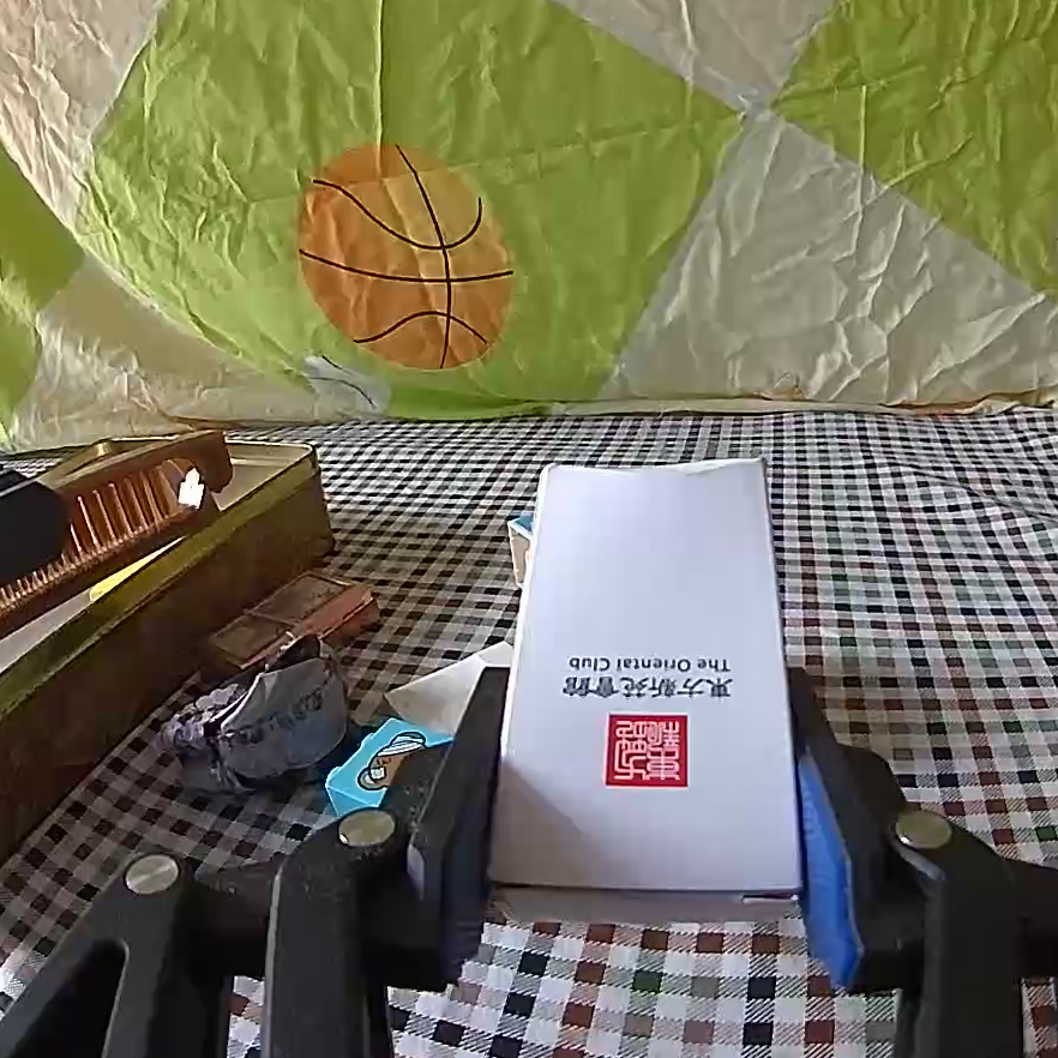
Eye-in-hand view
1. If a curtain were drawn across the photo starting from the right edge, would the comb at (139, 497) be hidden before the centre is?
no
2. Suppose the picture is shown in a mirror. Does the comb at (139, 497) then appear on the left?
no
